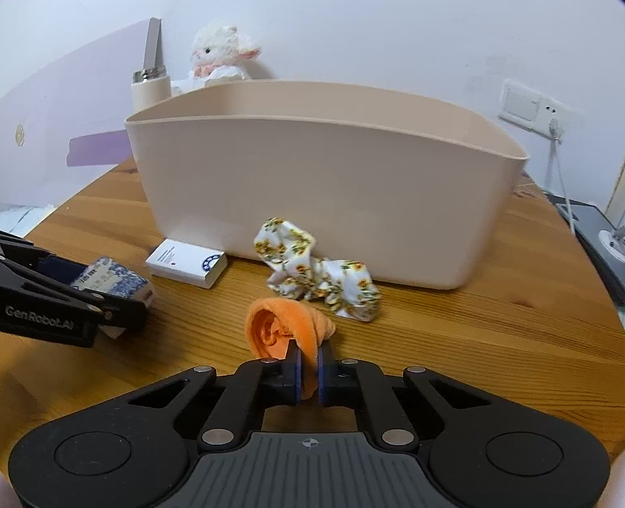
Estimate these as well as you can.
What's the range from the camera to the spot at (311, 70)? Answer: The depth is 0.558 m.
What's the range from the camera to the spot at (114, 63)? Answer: The depth is 0.540 m.
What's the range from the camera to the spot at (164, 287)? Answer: The depth is 0.215 m.
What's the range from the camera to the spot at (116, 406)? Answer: The depth is 0.057 m.
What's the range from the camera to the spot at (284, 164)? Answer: The depth is 0.166 m.
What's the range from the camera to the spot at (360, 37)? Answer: The depth is 0.491 m.
